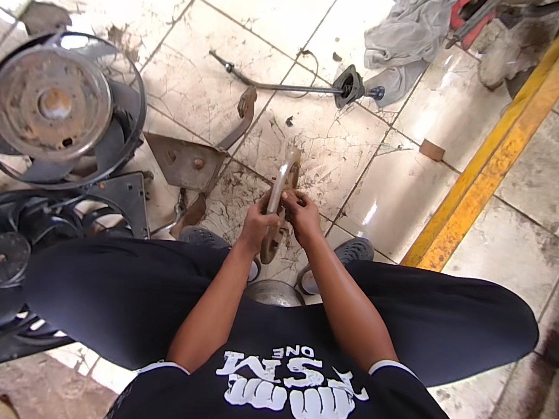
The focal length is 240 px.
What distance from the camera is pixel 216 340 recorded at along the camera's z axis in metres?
0.41

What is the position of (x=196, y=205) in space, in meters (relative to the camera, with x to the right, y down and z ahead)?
(-0.262, -0.011, 0.748)

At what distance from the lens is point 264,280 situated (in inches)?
29.33

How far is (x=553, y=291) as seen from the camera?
2.449 feet

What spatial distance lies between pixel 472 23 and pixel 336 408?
887 mm

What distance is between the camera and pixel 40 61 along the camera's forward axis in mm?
614

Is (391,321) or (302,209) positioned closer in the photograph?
(391,321)

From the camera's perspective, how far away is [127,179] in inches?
27.39

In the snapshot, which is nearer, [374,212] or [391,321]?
[391,321]

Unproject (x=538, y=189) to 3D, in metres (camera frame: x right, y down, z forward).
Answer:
(0.886, -0.068, 0.813)

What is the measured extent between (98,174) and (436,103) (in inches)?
42.84

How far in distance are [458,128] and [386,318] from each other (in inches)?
29.82

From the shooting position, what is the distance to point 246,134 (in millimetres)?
776

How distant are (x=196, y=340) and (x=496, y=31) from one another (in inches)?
52.07

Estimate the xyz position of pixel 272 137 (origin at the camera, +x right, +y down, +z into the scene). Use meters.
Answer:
(-0.025, -0.239, 0.787)

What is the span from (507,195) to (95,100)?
1.30 meters

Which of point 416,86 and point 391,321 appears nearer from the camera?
point 391,321

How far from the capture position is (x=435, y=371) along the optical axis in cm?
38.1

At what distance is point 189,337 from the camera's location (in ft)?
1.29

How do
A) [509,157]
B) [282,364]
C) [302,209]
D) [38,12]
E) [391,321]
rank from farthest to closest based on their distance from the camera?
[38,12] → [509,157] → [302,209] → [391,321] → [282,364]

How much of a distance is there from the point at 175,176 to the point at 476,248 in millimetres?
983

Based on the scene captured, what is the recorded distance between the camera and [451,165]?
2.668ft

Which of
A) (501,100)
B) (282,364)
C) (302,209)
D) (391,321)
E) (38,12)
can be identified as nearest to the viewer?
(282,364)
